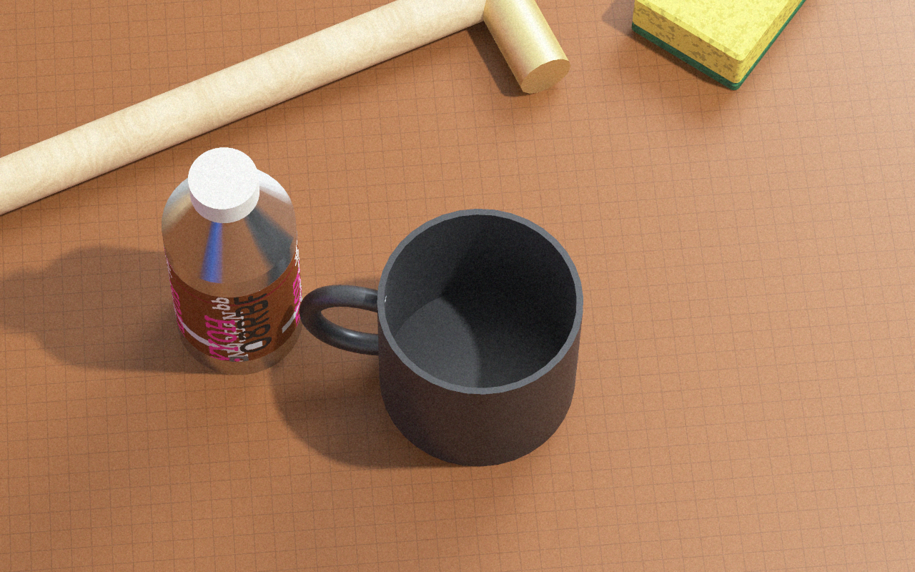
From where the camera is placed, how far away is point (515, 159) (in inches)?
58.15

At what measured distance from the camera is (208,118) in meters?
1.463

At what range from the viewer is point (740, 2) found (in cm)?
148.0

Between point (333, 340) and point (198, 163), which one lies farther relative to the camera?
point (333, 340)

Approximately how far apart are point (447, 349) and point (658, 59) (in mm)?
190

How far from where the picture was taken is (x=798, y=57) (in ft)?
4.933

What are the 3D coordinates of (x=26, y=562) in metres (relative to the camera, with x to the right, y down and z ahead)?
(-0.195, 0.125, 1.383)

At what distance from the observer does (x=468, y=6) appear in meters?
1.489

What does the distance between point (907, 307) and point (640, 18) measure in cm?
19.3

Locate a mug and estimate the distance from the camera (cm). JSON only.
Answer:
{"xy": [468, 332], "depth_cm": 143.1}

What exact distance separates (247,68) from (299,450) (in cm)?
19.1

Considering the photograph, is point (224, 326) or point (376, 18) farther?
point (376, 18)

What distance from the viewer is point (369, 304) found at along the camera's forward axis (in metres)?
1.365

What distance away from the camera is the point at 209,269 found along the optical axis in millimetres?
1336

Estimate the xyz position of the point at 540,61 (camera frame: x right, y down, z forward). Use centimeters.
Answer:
(4.0, -10.8, 147.1)

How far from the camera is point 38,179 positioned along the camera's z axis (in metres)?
1.445

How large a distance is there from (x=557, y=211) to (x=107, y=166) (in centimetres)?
21.5
